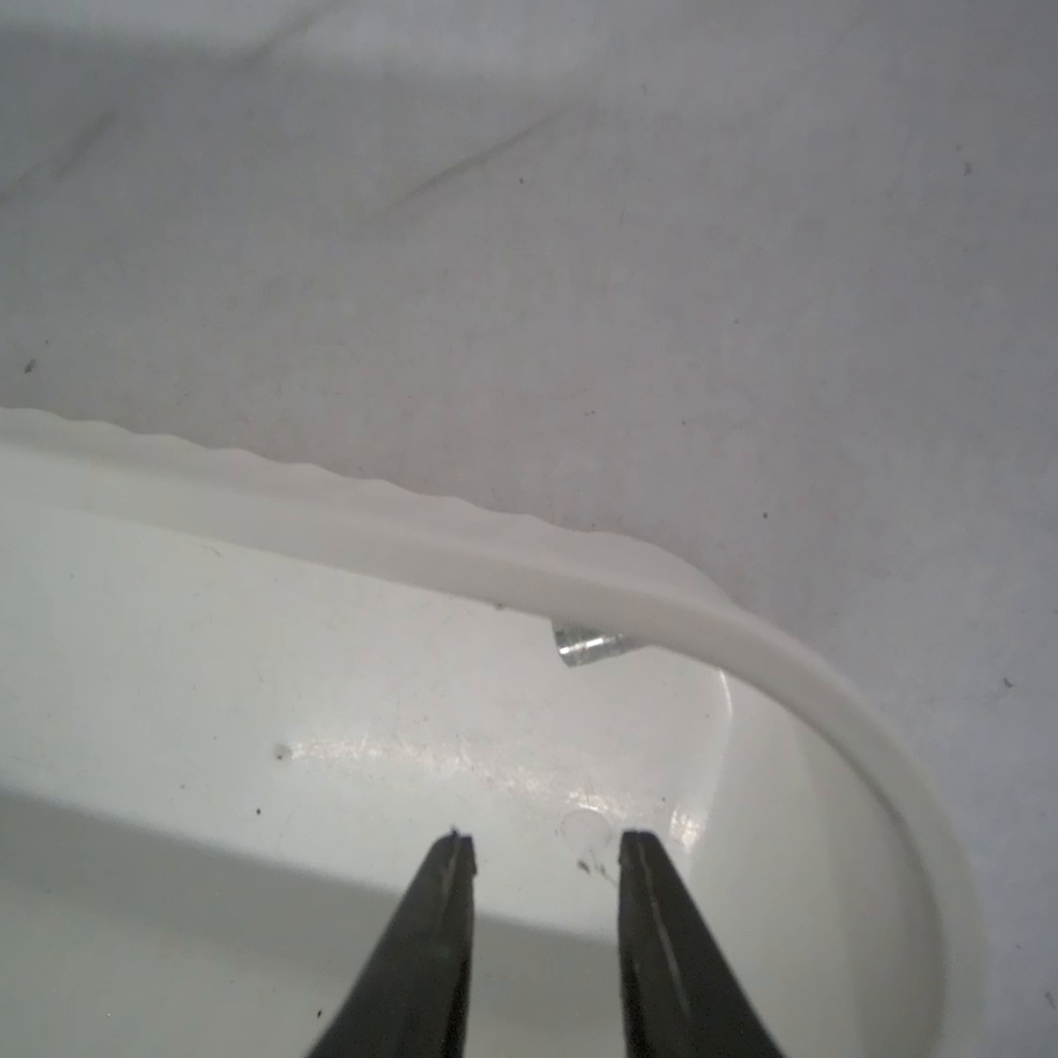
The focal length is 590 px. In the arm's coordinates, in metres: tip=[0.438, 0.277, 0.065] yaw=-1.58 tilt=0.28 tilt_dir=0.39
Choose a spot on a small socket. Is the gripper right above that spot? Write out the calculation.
Small socket: pixel (587, 649)
Spot straight below the gripper: (572, 726)
Gap right in the image ≈ 0.003 m
Gap up in the image ≈ 0.018 m
Image right, in the arm's axes = (cos(yaw), sin(yaw)) = (cos(-1.58), sin(-1.58)) = (-0.009, -1.000)
Image up, in the arm's axes = (-sin(yaw), cos(yaw)) = (1.000, -0.009)
Move = gap right · image right + gap up · image up = 0.003 · (-0.009, -1.000) + 0.018 · (1.000, -0.009) = (0.018, -0.003) m
Goal = tip + move = (0.438, 0.277) + (0.018, -0.003) = (0.456, 0.274) m
Distance to move = √(0.018² + (-0.003)²) = 0.018 m
Lined up (within 0.02 m)? 0.018 < 0.02, so yes
